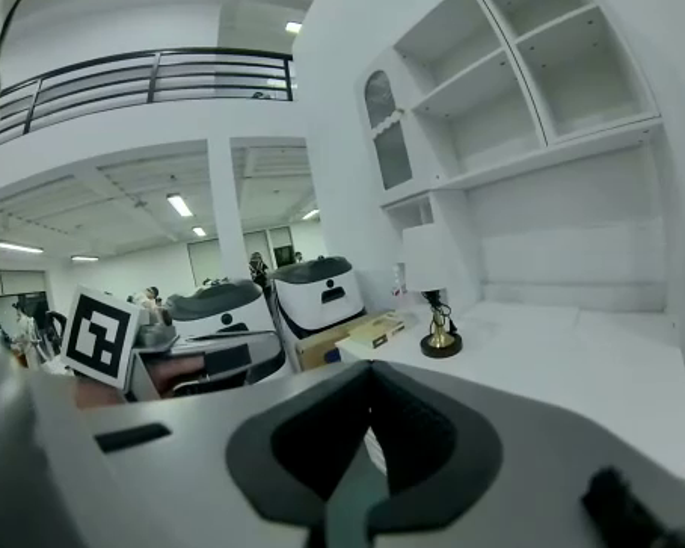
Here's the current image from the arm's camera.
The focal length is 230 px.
> Taking depth into account, what's the distance between the lamp @ [436, 302] and the point at [254, 175]? Roughly is fine. Tell me briefly.
3.5 m
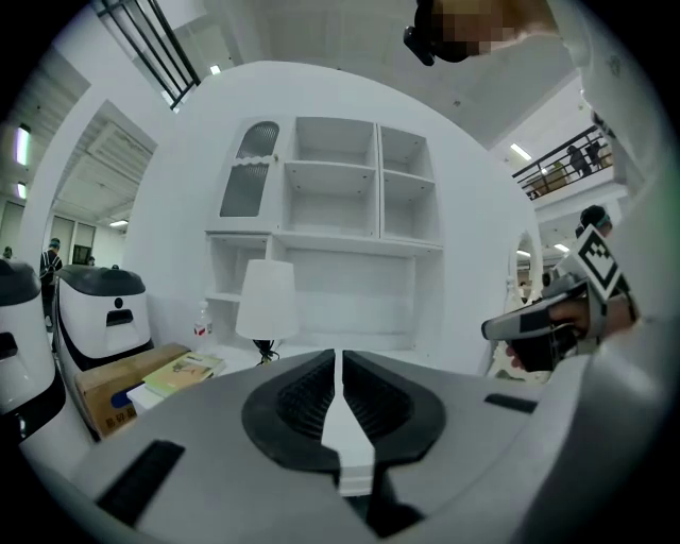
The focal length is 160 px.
> Taking depth into account, what's the distance between the lamp @ [267, 301] and the point at [235, 196]? Roughly is fine. Tell me briefly.
0.5 m
